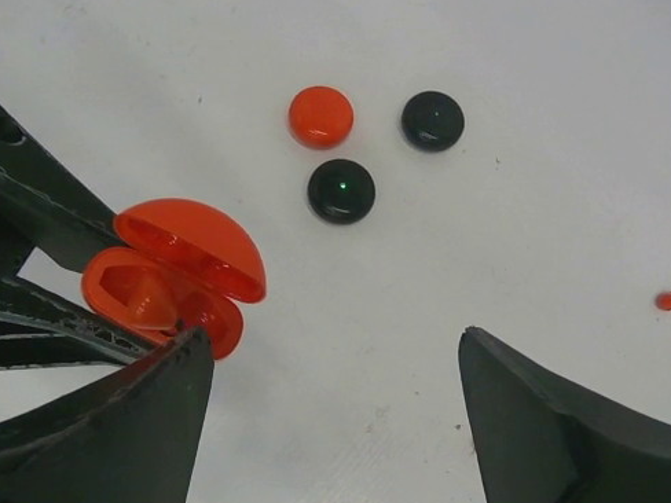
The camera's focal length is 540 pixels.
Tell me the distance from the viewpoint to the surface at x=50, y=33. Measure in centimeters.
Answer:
about 42.1 centimeters
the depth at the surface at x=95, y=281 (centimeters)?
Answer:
about 15.0 centimeters
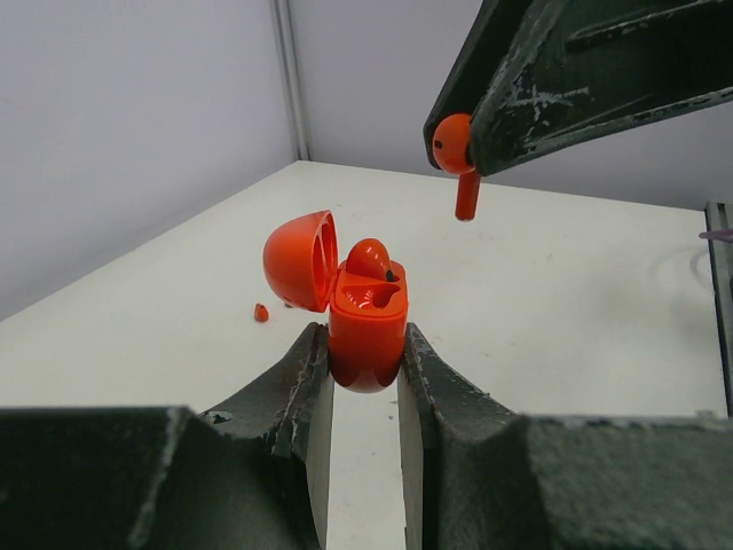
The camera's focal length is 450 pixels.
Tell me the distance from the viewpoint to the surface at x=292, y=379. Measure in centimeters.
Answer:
about 9.5 centimeters
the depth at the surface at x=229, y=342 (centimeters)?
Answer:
about 45.5 centimeters
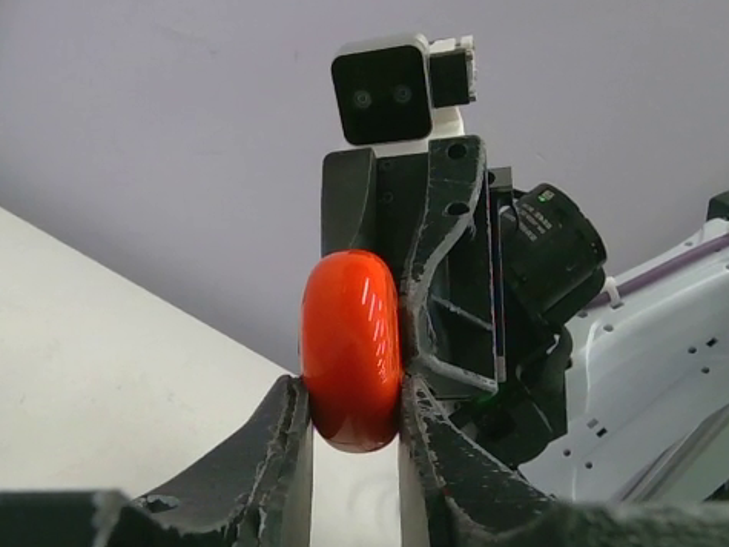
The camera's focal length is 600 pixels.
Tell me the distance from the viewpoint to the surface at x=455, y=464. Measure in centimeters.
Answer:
about 8.8 centimeters
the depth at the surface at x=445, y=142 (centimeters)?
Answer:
about 24.4 centimeters
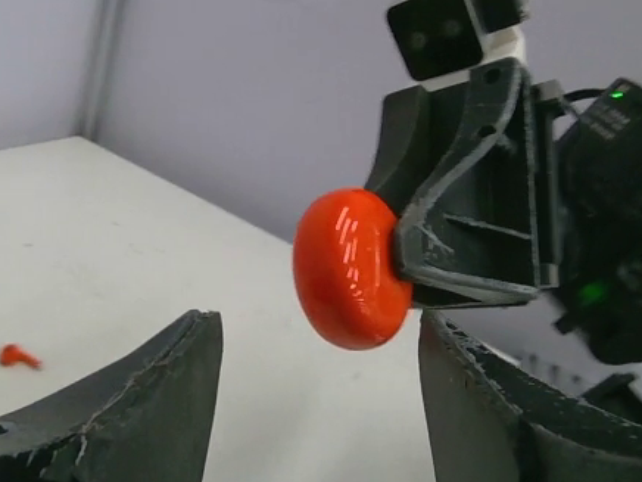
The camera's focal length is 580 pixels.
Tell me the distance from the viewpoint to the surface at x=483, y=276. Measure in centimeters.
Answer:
about 21.7 centimeters
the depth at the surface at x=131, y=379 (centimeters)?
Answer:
about 9.5 centimeters
